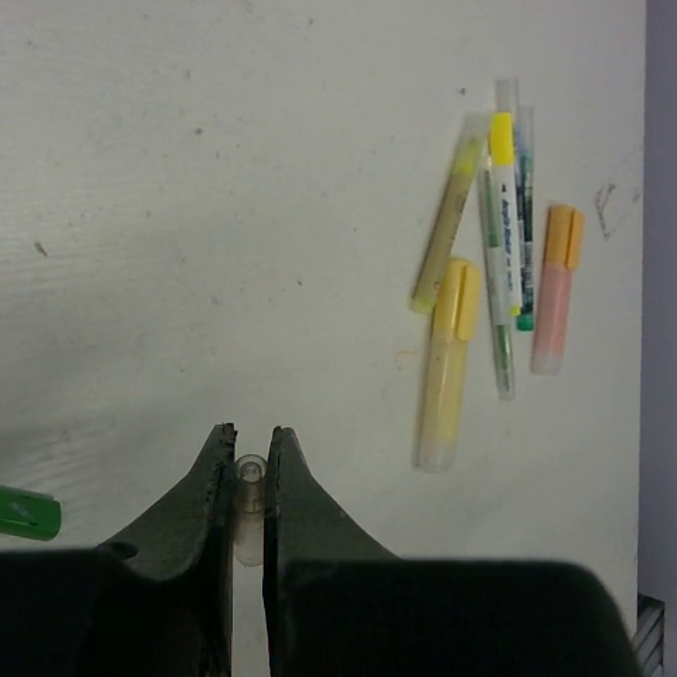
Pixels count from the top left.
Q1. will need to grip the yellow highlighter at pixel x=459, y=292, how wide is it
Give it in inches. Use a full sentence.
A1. Measured across, the yellow highlighter at pixel x=459, y=292 comes to 0.8 in.

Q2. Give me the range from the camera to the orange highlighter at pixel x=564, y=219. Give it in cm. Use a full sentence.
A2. The distance from the camera to the orange highlighter at pixel x=564, y=219 is 37.6 cm.

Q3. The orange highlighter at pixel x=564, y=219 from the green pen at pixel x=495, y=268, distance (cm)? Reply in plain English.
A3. Straight-line distance, the orange highlighter at pixel x=564, y=219 to the green pen at pixel x=495, y=268: 8.7 cm.

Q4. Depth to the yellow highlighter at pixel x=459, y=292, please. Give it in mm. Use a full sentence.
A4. From the viewpoint of this photo, the yellow highlighter at pixel x=459, y=292 is 297 mm away.

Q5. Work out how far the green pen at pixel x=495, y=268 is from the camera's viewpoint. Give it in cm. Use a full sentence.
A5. The camera sees the green pen at pixel x=495, y=268 at a depth of 33.2 cm.

